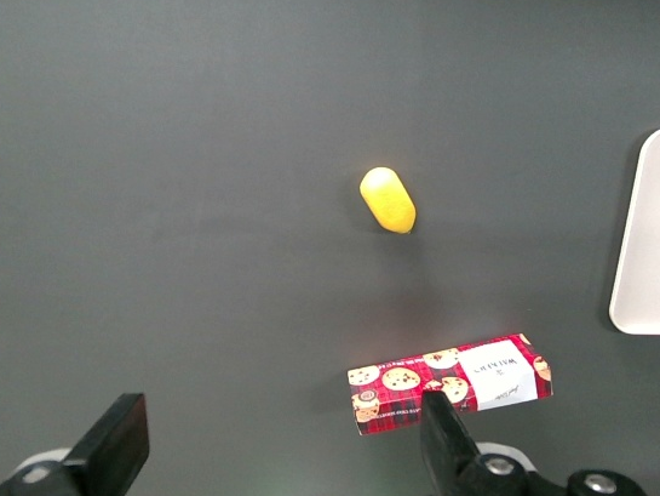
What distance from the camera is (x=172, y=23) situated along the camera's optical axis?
521mm

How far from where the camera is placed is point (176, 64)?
532mm

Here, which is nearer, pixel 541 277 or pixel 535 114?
pixel 535 114

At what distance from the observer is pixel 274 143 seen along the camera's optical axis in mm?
558

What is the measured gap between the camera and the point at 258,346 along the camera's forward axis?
0.624 m

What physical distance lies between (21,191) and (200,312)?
10.50 inches

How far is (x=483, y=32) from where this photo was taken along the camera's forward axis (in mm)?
534

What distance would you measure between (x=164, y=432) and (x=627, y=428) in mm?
649

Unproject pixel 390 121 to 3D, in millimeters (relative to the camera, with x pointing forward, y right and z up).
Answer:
(555, 71, 149)

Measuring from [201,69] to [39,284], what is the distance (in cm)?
34.6

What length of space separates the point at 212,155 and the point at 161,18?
161mm

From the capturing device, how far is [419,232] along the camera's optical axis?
590mm

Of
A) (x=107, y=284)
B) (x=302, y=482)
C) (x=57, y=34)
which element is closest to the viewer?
(x=57, y=34)

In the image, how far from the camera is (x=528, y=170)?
0.573 meters

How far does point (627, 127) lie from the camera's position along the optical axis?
1.849 feet

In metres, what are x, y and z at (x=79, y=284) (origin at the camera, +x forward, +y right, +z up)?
(0.596, -0.325, -0.047)

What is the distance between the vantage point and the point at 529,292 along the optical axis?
0.614m

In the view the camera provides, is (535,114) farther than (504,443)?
No

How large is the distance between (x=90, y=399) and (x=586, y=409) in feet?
2.251

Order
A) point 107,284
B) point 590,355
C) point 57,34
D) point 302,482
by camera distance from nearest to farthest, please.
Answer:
point 57,34 → point 107,284 → point 590,355 → point 302,482

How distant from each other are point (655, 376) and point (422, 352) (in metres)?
0.319

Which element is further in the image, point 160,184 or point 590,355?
point 590,355

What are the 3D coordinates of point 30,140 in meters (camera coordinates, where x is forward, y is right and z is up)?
(0.550, -0.361, 0.130)
